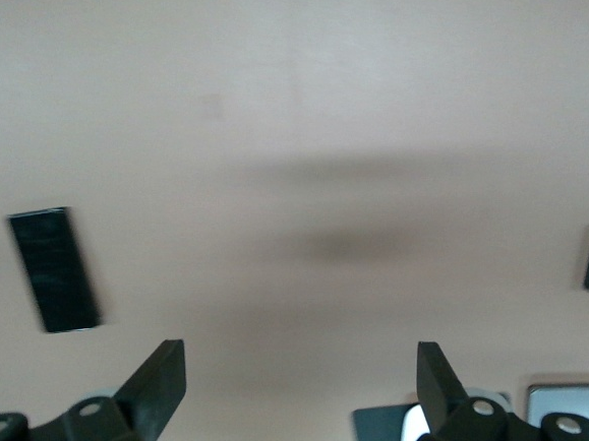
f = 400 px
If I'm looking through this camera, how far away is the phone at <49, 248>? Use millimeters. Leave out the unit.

476

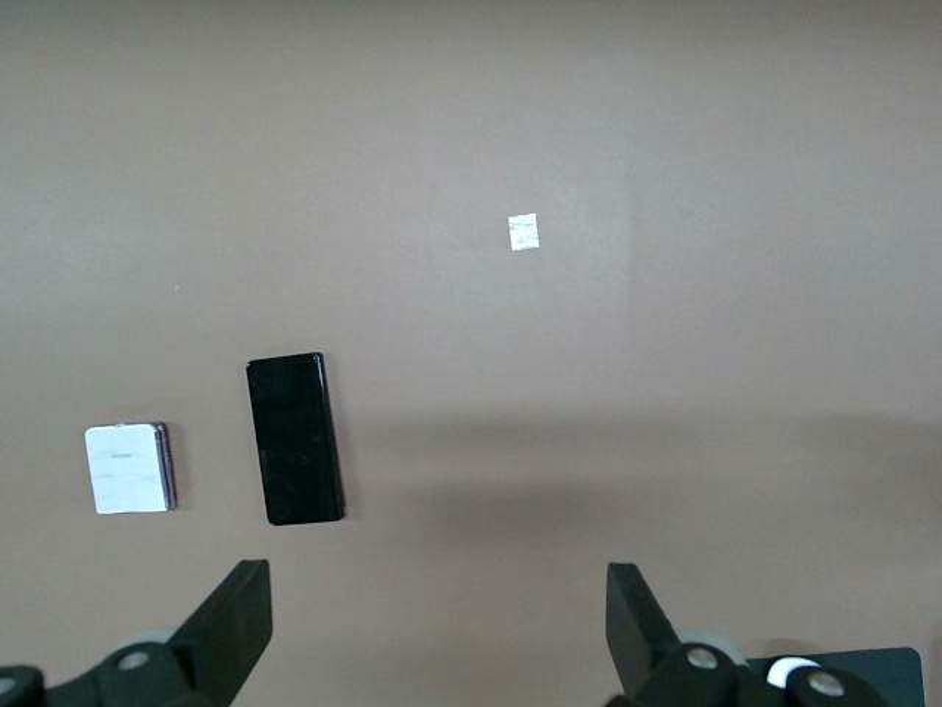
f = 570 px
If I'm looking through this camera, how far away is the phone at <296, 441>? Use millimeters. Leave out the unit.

529

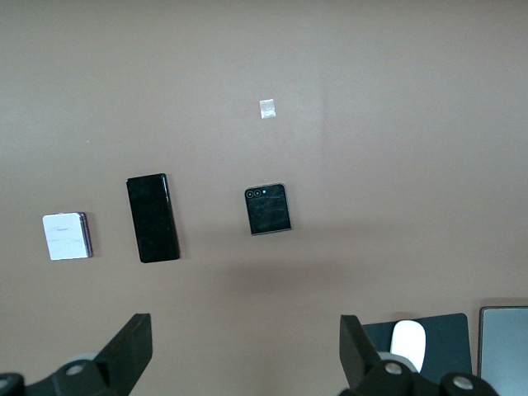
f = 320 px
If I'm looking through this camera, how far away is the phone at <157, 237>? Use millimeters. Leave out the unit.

579

